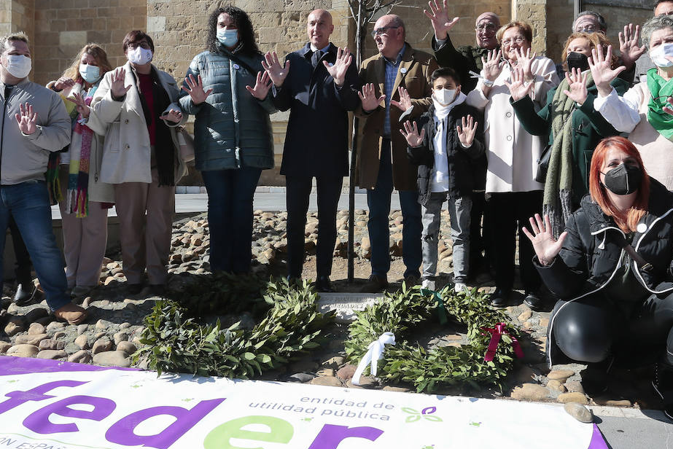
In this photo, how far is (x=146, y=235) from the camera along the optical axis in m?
5.28

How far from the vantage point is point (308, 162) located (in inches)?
187

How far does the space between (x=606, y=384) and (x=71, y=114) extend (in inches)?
171

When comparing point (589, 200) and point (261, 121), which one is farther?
point (261, 121)

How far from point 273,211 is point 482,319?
437 cm

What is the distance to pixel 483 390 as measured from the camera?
3322 millimetres

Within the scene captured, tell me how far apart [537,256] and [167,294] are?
3164 millimetres

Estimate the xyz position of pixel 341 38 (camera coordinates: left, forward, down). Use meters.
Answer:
(-0.13, 13.41, -3.99)

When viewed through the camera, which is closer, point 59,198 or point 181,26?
point 59,198

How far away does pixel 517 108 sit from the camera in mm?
4063

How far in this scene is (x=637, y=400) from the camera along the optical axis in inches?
124

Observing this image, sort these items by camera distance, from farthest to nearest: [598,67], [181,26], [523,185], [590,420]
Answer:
[181,26]
[523,185]
[598,67]
[590,420]

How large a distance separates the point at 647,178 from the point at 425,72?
7.39 feet

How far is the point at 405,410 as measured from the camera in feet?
10.0

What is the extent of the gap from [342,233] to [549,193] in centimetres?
342

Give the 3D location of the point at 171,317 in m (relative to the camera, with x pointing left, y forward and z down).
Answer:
(1.05, 4.10, 0.60)

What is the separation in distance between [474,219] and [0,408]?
3446 millimetres

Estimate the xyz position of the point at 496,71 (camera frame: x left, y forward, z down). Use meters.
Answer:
(-1.15, 4.40, -1.10)

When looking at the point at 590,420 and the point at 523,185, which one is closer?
the point at 590,420

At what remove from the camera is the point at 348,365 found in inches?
148

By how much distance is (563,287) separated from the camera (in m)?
3.02

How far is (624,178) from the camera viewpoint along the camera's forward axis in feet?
9.59

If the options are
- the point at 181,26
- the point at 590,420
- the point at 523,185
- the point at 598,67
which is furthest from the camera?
the point at 181,26
